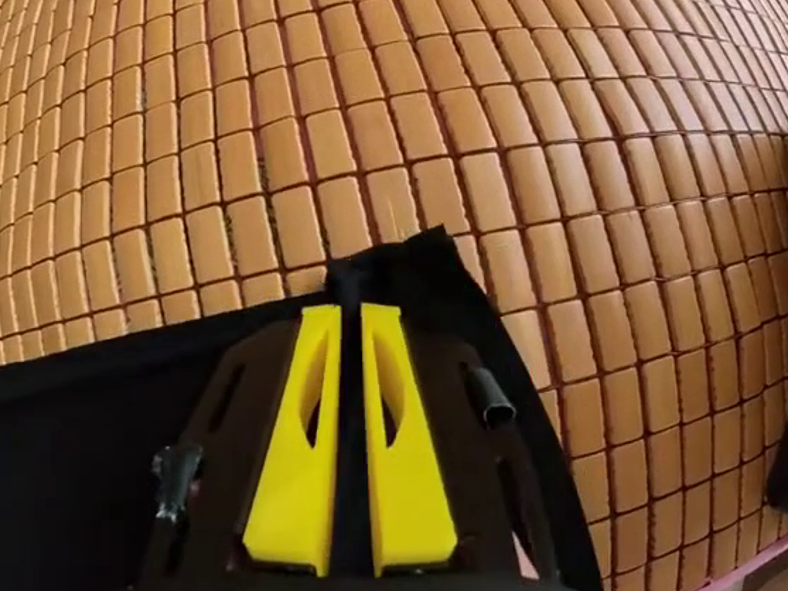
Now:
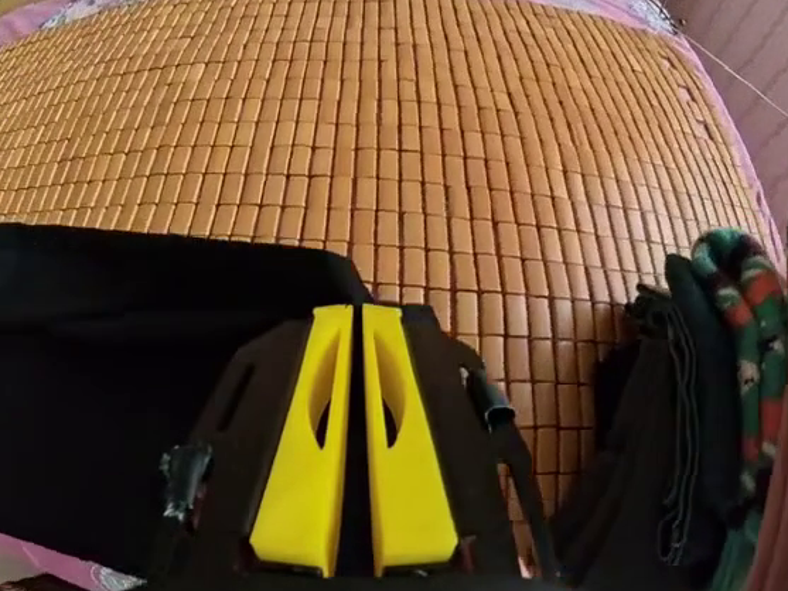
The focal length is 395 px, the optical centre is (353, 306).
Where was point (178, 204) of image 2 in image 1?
[116, 123]
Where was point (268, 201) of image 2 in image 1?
[261, 65]
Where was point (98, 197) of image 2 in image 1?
[5, 166]
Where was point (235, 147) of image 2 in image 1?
[180, 12]
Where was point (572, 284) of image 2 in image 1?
[740, 112]
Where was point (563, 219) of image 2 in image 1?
[696, 24]
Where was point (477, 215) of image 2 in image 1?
[599, 22]
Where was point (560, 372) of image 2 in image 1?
[765, 239]
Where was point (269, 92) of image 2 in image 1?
out of view
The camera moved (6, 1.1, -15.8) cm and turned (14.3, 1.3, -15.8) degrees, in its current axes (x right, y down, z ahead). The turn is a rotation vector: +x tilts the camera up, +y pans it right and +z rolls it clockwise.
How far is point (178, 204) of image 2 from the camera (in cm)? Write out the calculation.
Same point in image 1: (116, 123)
Lens distortion: too large to triangulate
Depth by eye ≈ 38.6 cm
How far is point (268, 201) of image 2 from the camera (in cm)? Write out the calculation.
Same point in image 1: (261, 65)
Lens distortion: too large to triangulate
Depth by eye ≈ 38.4 cm
